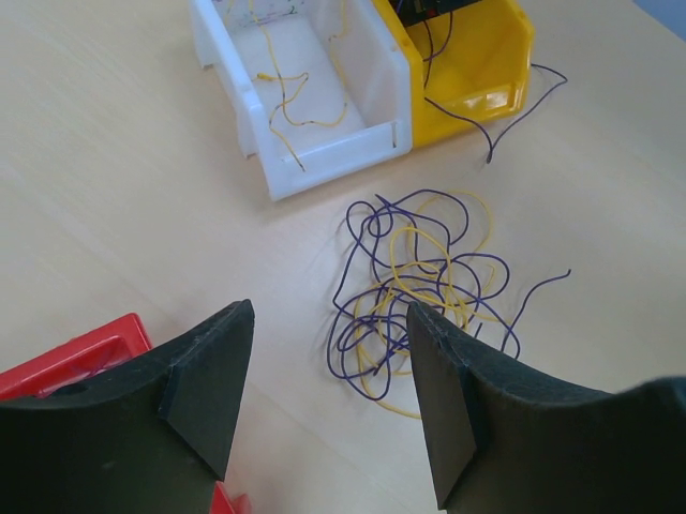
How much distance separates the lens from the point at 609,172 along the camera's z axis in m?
0.405

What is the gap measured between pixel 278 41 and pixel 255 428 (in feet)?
1.051

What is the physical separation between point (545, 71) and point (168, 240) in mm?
398

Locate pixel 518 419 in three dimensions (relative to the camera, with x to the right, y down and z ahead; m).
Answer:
(0.024, 0.022, 0.058)

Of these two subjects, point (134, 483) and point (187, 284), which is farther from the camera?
point (187, 284)

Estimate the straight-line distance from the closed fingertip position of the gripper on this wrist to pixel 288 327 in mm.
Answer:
159

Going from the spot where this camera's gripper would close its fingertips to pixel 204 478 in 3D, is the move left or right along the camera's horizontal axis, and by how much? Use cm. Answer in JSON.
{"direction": "left", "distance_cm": 2.9}

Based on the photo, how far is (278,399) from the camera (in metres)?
0.286

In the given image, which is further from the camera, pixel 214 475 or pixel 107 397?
pixel 214 475

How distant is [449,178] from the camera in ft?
1.198

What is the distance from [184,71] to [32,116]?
0.381 feet

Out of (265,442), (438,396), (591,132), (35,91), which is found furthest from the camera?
(591,132)

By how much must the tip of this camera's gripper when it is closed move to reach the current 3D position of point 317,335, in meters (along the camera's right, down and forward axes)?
(-0.015, 0.036, 0.155)

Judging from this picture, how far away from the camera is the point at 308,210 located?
1.082 ft

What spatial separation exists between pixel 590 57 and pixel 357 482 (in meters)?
0.478

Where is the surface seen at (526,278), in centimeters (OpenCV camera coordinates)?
(15.3, 1.4, 35.3)

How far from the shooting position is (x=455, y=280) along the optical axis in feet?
1.111

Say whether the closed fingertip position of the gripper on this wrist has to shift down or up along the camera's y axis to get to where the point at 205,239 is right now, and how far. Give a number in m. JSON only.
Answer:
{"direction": "up", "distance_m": 0.034}

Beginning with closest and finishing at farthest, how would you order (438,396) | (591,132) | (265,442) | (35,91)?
(438,396)
(265,442)
(35,91)
(591,132)

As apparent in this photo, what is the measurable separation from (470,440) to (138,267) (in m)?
0.272

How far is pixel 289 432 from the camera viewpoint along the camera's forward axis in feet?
0.925

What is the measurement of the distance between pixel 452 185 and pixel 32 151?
0.325 meters

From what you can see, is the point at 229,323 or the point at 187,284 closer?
the point at 229,323

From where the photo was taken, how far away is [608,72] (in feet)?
1.462

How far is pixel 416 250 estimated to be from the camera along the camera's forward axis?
0.339m

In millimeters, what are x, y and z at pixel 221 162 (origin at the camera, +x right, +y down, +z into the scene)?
(-97, -79, 326)

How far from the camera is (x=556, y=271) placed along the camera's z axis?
36.1 cm
